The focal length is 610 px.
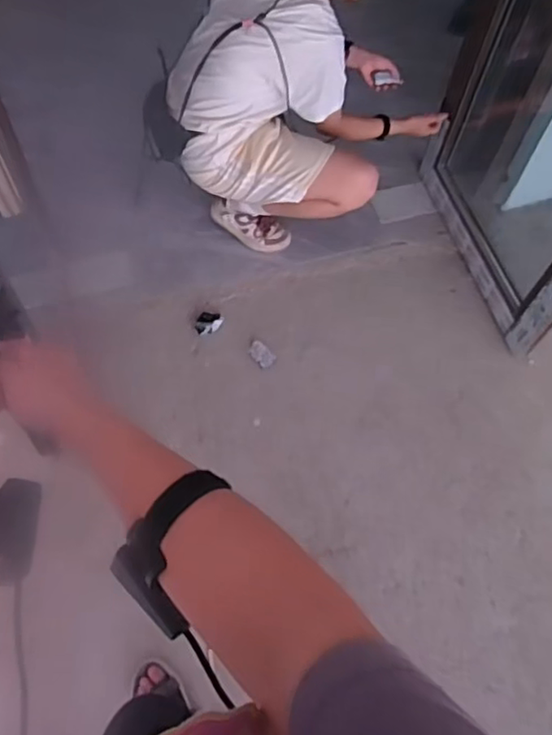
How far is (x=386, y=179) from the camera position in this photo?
1.995 m

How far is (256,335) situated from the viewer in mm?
1705

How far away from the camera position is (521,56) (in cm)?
164.2

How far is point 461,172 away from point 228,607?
1.924 meters

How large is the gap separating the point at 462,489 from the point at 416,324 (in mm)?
524

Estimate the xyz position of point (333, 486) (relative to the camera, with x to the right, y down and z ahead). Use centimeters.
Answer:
(13.5, 29.1, 159.5)

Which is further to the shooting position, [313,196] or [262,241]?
[262,241]

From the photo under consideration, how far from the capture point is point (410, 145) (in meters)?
1.917

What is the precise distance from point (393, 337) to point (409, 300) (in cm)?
12.4

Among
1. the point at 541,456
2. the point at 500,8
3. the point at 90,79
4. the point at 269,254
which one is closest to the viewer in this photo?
the point at 500,8

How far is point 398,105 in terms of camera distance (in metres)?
1.979

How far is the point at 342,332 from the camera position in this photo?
184.7 cm

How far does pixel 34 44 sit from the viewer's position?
80.38 inches

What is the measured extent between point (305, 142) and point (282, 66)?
0.199 m

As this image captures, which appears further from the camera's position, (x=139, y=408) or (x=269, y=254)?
(x=269, y=254)

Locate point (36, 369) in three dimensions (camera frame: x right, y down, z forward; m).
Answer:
(-0.202, 0.000, 0.487)

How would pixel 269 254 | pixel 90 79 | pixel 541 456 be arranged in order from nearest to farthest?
pixel 541 456, pixel 269 254, pixel 90 79

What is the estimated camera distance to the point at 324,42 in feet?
4.437

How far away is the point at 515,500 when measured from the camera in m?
1.608

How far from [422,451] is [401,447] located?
5.4 centimetres

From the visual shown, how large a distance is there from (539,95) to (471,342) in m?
0.696

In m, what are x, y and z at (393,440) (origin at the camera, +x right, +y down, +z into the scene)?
(0.302, 0.184, 1.685)

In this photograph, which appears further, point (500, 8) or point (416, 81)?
point (416, 81)
